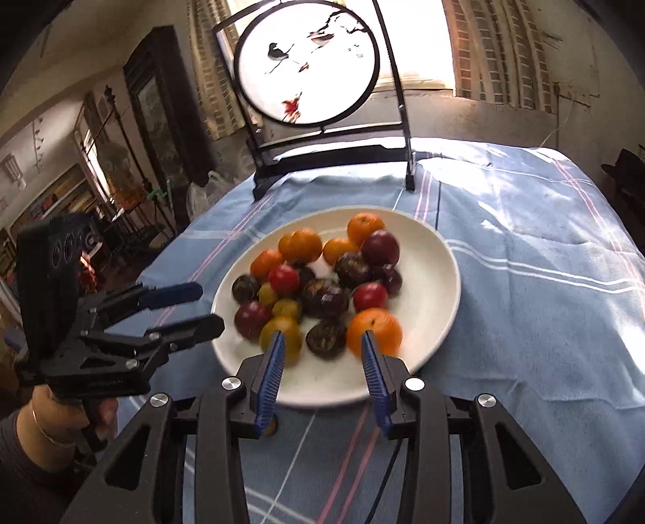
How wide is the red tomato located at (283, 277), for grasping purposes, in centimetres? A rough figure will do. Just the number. 3
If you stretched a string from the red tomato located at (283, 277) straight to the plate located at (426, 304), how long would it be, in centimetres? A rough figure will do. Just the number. 14
